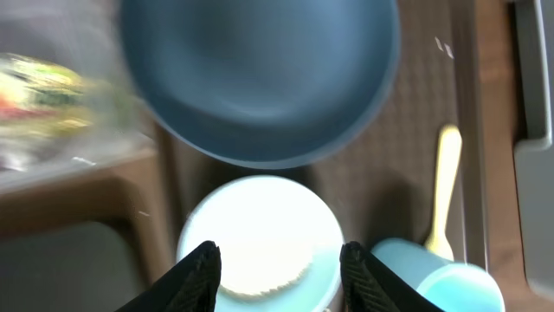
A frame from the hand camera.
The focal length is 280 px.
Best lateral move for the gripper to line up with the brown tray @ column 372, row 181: right.
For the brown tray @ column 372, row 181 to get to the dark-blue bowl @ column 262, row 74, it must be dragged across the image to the left.
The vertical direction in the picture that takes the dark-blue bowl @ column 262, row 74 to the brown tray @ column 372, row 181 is down.
